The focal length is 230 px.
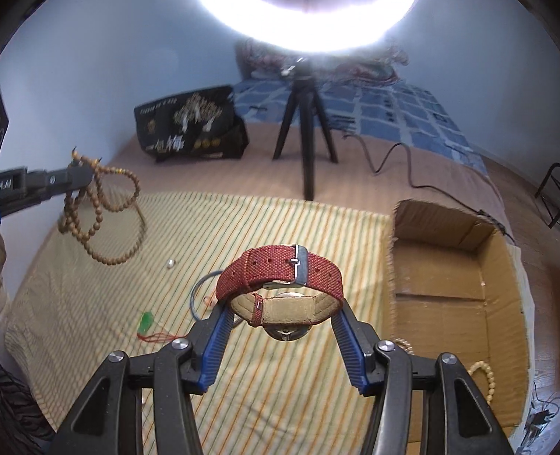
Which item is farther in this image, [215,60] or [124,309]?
[215,60]

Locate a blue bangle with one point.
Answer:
(197, 291)

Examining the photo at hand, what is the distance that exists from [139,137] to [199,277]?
36.5 centimetres

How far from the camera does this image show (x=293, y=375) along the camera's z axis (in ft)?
0.58

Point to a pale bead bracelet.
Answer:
(491, 383)

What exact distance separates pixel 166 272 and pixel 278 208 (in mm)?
174

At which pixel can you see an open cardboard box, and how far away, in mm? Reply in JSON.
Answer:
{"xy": [444, 240], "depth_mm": 241}

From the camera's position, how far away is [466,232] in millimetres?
222

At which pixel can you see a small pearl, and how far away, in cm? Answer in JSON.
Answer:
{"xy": [171, 264], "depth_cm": 26.4}

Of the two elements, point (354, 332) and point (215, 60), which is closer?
point (354, 332)

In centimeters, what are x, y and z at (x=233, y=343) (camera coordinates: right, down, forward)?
(-4.6, 11.4, 20.1)

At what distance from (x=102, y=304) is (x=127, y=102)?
590 millimetres

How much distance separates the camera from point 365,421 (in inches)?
5.46

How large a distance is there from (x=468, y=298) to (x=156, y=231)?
44.0 centimetres

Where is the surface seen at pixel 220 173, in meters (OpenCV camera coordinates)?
(-0.107, -0.097, 0.393)

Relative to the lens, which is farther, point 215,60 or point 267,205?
point 215,60

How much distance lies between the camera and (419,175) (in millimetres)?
365

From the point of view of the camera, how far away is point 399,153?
0.42m

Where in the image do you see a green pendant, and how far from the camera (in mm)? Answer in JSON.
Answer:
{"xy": [146, 321], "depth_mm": 213}

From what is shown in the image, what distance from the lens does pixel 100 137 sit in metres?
0.45

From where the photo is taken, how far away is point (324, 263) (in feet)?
0.32

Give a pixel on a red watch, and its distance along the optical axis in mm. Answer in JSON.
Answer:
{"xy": [282, 273], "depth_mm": 86}

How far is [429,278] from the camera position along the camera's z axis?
22.1 cm
